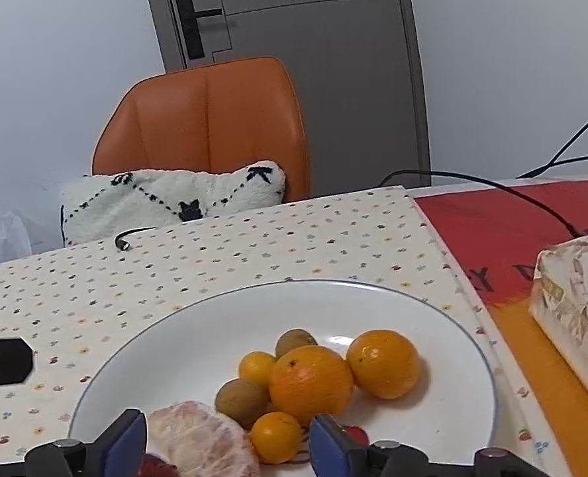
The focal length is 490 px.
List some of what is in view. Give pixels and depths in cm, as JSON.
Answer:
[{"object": "white plate", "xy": [444, 328], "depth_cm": 25.6}]

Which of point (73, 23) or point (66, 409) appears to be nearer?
point (66, 409)

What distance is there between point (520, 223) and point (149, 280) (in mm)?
362

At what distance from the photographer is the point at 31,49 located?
1533 mm

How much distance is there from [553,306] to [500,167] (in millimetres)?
1103

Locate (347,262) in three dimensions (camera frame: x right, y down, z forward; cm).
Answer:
(4.6, 2.0, 42.2)

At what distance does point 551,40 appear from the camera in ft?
2.906

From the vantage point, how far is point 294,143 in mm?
852

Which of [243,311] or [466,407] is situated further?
[243,311]

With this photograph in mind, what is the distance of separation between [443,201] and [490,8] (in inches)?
34.58

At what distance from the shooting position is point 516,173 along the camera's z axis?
3.899ft

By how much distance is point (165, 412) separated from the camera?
0.242 m

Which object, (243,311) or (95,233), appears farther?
(95,233)

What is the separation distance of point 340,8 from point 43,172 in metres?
1.256

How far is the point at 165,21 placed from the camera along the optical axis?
1.565 m

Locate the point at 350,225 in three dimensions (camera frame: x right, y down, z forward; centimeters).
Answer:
(5.7, -1.4, 49.5)

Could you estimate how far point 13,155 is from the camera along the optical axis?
1.672m

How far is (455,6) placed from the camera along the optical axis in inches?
50.81
